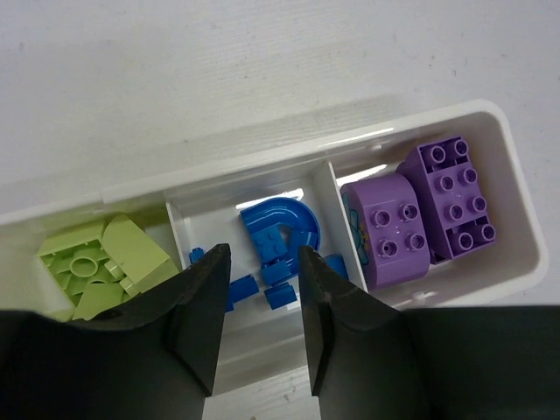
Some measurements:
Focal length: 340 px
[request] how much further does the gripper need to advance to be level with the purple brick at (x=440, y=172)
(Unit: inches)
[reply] 2.0 inches
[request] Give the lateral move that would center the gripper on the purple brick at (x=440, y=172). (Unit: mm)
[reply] right by 90 millimetres
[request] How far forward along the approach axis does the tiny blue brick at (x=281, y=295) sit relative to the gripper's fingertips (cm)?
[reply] 0.5 centimetres
